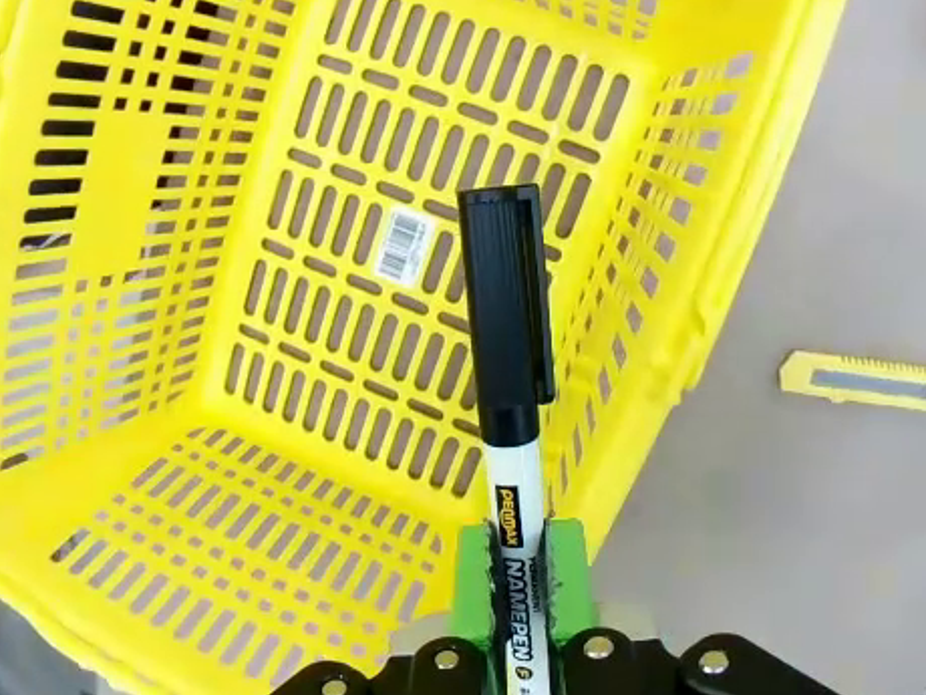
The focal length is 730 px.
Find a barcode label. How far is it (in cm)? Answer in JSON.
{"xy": [405, 248], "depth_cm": 38.2}
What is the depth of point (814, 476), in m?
0.378
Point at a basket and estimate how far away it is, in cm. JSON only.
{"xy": [248, 69], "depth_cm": 33.8}
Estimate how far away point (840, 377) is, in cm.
35.4
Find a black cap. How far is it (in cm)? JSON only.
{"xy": [504, 254], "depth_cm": 12.9}
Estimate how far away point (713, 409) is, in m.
0.379
